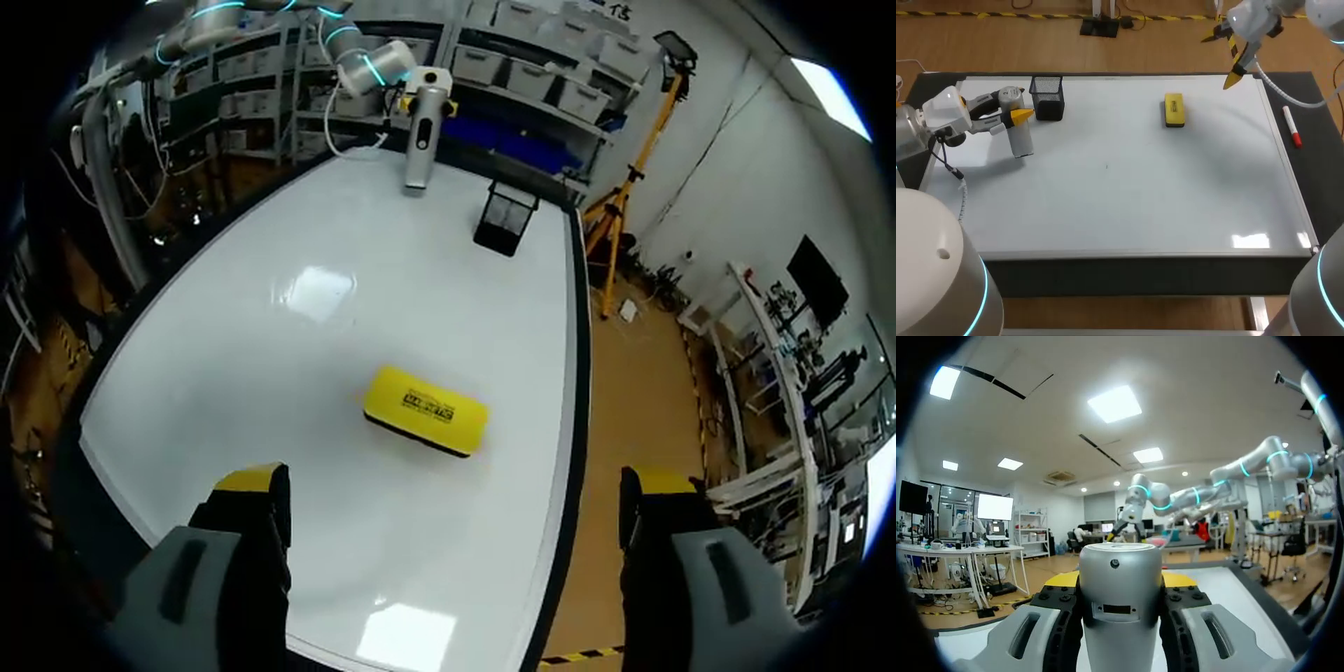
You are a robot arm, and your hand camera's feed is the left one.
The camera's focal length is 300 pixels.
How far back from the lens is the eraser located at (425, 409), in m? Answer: Approximately 0.257 m.
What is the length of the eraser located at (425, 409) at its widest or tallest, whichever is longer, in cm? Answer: About 11.1 cm.
